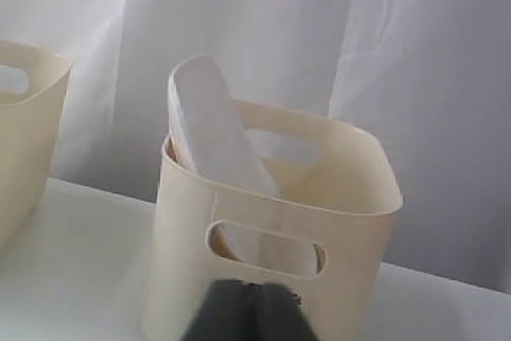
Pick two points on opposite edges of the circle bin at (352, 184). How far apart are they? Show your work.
Real size ≈ 16.1 cm
Opposite edges: (155, 221), (383, 248)
Size in the image = √((383 − 155)² + (248 − 221)²) = 230 px
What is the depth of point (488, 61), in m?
0.748
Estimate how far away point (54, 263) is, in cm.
63.1
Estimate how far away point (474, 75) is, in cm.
75.4
